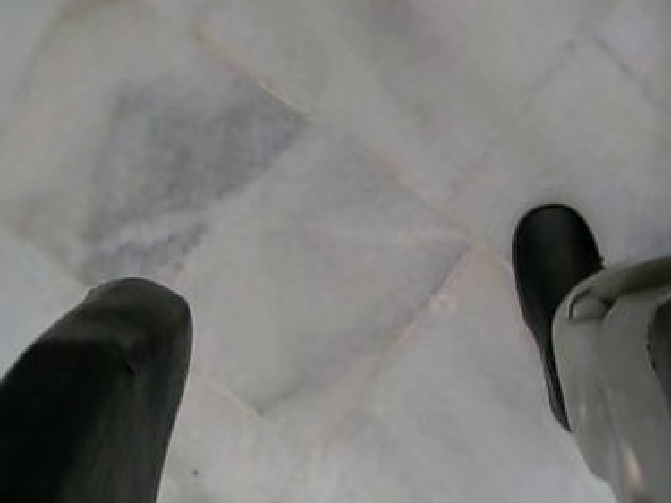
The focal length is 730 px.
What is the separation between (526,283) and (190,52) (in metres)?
0.362

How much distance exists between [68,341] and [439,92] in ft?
1.890

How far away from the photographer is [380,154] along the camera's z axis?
63.5 centimetres

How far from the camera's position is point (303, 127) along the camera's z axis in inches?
25.47

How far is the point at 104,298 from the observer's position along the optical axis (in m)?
0.092

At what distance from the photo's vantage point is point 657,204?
592 mm

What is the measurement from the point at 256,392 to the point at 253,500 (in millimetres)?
102

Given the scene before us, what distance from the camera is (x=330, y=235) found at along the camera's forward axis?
0.647m

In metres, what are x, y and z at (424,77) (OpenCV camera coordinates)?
(0.078, -0.149, 0.624)

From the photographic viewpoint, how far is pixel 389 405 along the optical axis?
0.642 metres

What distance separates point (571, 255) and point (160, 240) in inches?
14.48

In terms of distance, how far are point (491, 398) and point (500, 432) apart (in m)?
0.031

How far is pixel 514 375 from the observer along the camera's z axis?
619mm

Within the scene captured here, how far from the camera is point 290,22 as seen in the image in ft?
2.115

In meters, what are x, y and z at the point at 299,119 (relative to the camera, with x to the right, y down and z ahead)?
(-0.031, -0.117, 0.647)

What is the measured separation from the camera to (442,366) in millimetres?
631

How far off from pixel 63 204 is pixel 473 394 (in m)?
0.419

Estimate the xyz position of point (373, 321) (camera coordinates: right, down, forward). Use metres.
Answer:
(0.034, 0.062, 0.642)
